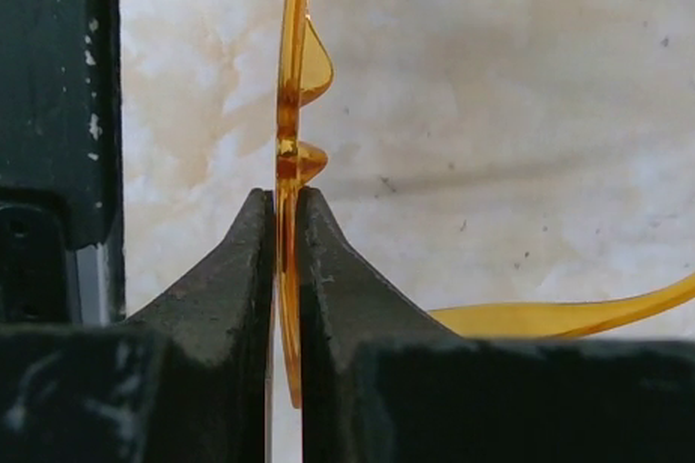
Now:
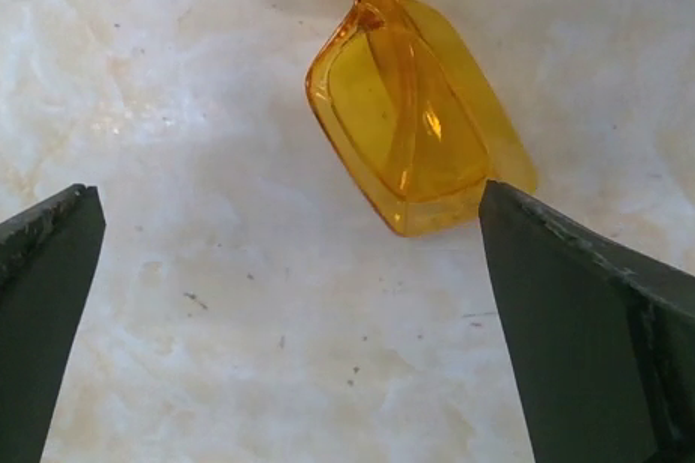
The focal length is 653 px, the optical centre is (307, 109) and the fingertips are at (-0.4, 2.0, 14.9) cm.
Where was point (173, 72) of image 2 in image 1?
out of view
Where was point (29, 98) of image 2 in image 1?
out of view
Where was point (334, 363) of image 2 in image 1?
[506, 249]
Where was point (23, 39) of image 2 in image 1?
out of view
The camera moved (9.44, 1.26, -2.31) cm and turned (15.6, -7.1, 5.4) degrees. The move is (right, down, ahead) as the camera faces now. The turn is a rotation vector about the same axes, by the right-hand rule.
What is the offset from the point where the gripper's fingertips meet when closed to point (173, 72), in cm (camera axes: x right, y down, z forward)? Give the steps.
Same point in image 1: out of view, so can't triangulate
Depth ≈ 19.9 cm
Right of the camera = (x - centre x) × depth / focal length = (173 - 307) × 19.9 / 653 = -4.1 cm
Down from the camera = (y - centre y) × depth / focal length = (72 - 109) × 19.9 / 653 = -1.1 cm
From the fingertips = (right, down, depth) - fingertips = (-4.1, -1.1, 19.9) - (-0.4, 2.0, 14.9) = (-3.7, -3.1, 5.0) cm
Between the fingers? no
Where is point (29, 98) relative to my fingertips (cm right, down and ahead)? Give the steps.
Same point in image 1: out of view, so can't triangulate
Depth ≈ 20.7 cm
Right of the camera = (x - centre x) × depth / focal length = (29 - 307) × 20.7 / 653 = -8.8 cm
Down from the camera = (y - centre y) × depth / focal length = (98 - 109) × 20.7 / 653 = -0.3 cm
From the fingertips = (right, down, depth) - fingertips = (-8.8, -0.3, 20.7) - (-0.4, 2.0, 14.9) = (-8.4, -2.3, 5.8) cm
Between the fingers? no
